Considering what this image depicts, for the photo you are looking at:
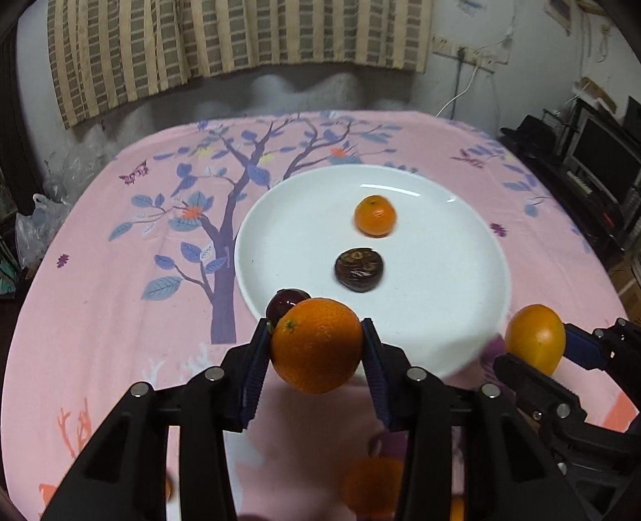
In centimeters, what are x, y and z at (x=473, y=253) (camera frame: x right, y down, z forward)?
(16.1, -0.8, 23.7)

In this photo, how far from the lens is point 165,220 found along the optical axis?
27.5cm

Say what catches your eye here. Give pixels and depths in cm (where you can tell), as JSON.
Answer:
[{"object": "small dark plum", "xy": [286, 302]}, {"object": "dark brown fruit", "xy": [359, 269], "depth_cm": 20.5}, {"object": "small mandarin", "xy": [375, 216], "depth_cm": 24.2}, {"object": "striped curtain", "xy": [235, 30]}, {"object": "large orange", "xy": [317, 350], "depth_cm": 9.6}, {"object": "white plate", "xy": [276, 255], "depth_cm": 23.7}]

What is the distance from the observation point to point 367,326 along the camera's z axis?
0.358 ft

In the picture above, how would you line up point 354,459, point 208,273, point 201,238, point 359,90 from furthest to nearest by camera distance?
point 359,90, point 201,238, point 208,273, point 354,459

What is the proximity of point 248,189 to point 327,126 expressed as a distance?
0.221 metres

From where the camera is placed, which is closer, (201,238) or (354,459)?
(354,459)

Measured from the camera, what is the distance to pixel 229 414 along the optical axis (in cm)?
6.1

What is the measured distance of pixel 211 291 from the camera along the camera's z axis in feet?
0.716

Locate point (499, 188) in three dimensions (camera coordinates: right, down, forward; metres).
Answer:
(0.306, -0.122, 0.346)

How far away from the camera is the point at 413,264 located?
23.8 cm

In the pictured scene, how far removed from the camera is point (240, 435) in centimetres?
14.2

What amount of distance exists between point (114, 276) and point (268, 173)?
0.779ft

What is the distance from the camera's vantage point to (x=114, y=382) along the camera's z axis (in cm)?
14.8

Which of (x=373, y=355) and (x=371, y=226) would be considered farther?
(x=371, y=226)

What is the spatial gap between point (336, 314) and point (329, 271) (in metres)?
0.123

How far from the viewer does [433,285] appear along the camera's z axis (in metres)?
0.222

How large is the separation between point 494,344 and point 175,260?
32.4cm
